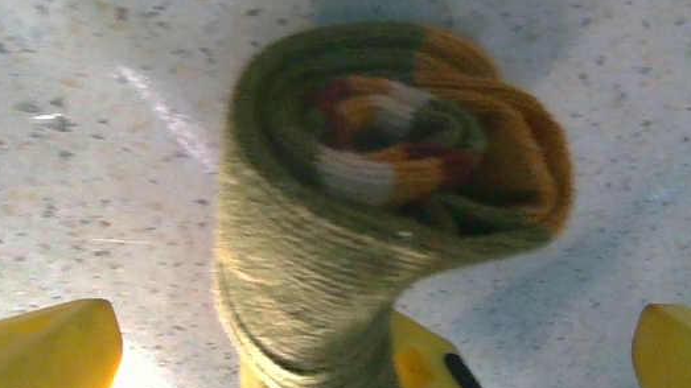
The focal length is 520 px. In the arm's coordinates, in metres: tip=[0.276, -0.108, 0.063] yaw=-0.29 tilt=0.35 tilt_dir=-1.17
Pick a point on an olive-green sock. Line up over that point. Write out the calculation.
Olive-green sock: pixel (394, 169)
Spot straight below the gripper: (371, 318)
Error right in the image ~ 0.007 m
Error up in the image ~ 0.027 m
Image right, in the arm's axes = (cos(yaw), sin(yaw)) = (cos(-0.29), sin(-0.29)) = (0.958, -0.286)
Image up, in the arm's axes = (-sin(yaw), cos(yaw)) = (0.286, 0.958)
Move = error right * image right + error up * image up = 0.007 * (0.958, -0.286) + 0.027 * (0.286, 0.958) = (0.014, 0.024) m
Target = tip + move = (0.276, -0.108) + (0.014, 0.024) = (0.290, -0.084) m
Length of the move = sqrt(0.014**2 + 0.024**2) = 0.028 m
Lined up before the move (within 0.02 m)? 0.028 >= 0.02, so no
